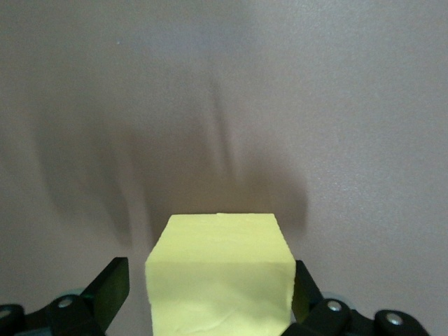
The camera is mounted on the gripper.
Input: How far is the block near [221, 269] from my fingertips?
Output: Something like 2.1 in.
